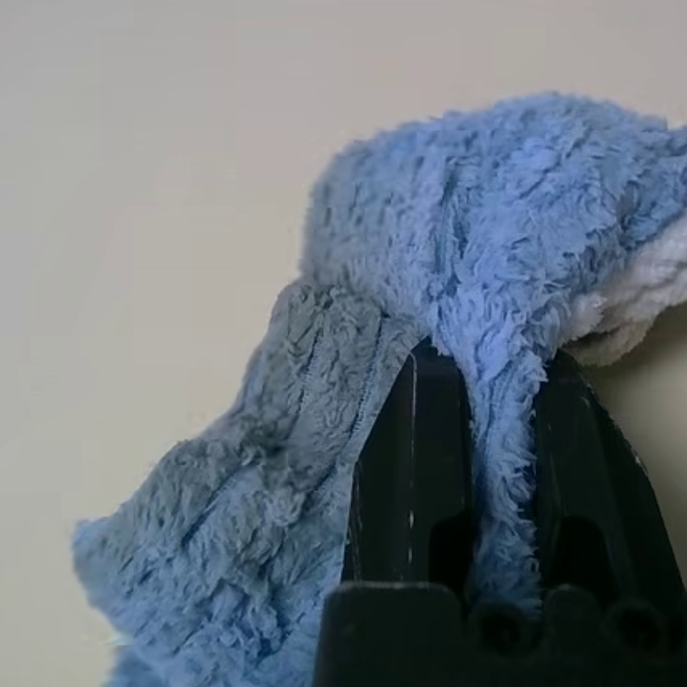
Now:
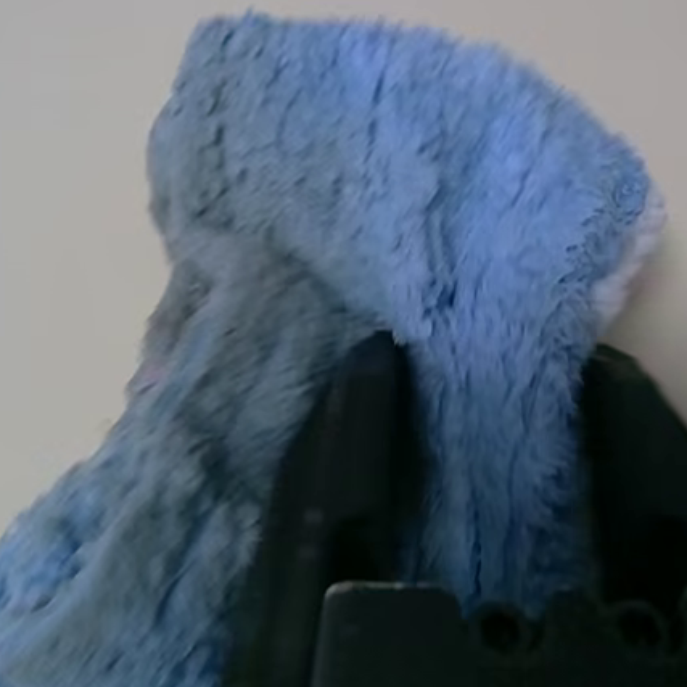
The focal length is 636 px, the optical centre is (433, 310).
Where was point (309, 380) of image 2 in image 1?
moved
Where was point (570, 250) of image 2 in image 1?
moved
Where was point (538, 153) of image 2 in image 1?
moved
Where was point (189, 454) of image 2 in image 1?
moved
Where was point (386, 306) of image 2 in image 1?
moved
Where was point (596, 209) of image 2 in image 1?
moved
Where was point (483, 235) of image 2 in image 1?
moved
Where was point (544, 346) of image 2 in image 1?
moved
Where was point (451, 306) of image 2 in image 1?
moved
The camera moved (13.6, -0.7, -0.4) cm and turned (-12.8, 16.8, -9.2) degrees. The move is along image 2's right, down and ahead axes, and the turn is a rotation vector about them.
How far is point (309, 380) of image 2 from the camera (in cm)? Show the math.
Same point in image 1: it moved, so can't triangulate
Estimated depth: about 12.3 cm
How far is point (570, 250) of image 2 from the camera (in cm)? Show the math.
Same point in image 1: it moved, so can't triangulate
Estimated depth: about 11.4 cm
